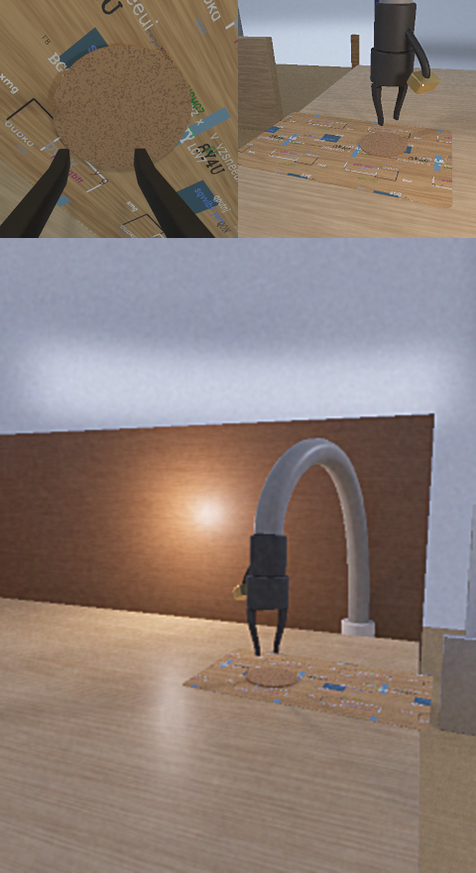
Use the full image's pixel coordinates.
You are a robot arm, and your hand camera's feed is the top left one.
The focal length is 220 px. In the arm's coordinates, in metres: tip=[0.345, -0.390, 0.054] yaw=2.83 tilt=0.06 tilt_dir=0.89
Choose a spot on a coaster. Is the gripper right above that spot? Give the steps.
Coaster: at (122, 106)
Going straight down, the gripper lands at: (103, 117)
Error right in the image ≈ 0.014 m
Error up in the image ≈ 0.010 m
Image right, in the arm's axes = (cos(yaw), sin(yaw)) = (cos(2.83), sin(2.83)) = (-0.952, 0.307)
Image up, in the arm's axes = (-sin(yaw), cos(yaw)) = (-0.307, -0.952)
Move = error right * image right + error up * image up = 0.014 * (-0.952, 0.307) + 0.010 * (-0.307, -0.952) = (-0.016, -0.005) m
Goal = tip + move = (0.345, -0.390) + (-0.016, -0.005) = (0.329, -0.395) m
Length of the move = sqrt((-0.016)^2 + (-0.005)^2) = 0.017 m
Lined up (within 0.02 m)? 0.017 < 0.02, so yes
